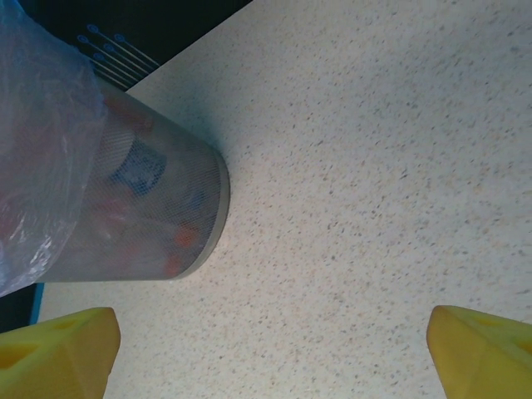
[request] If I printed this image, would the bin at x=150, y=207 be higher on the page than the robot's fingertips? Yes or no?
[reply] yes
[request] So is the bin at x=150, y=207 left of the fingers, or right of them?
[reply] left
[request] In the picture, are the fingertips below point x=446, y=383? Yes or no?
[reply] no
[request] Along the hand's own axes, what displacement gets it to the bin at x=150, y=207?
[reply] left 12.5 cm, down 8.3 cm, forward 23.5 cm
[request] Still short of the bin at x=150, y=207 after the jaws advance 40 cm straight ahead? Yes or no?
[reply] no
